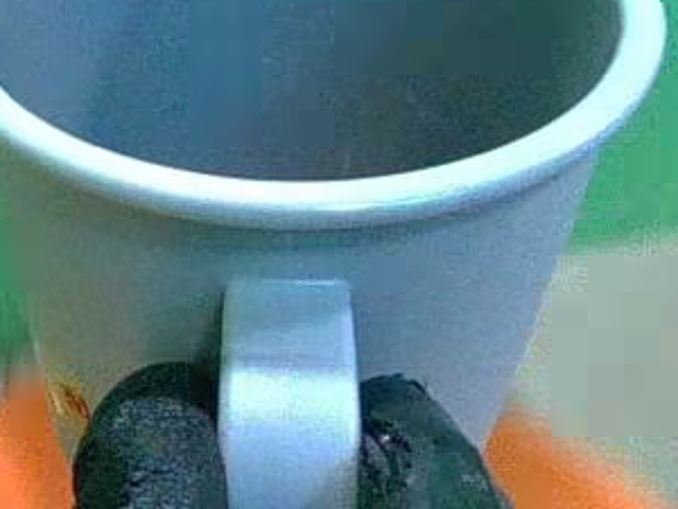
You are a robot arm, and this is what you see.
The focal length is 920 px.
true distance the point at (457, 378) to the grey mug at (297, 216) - 35 mm
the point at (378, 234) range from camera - 82 mm
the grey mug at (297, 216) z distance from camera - 78 mm
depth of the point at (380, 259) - 83 mm
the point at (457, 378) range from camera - 104 mm
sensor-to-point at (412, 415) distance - 78 mm
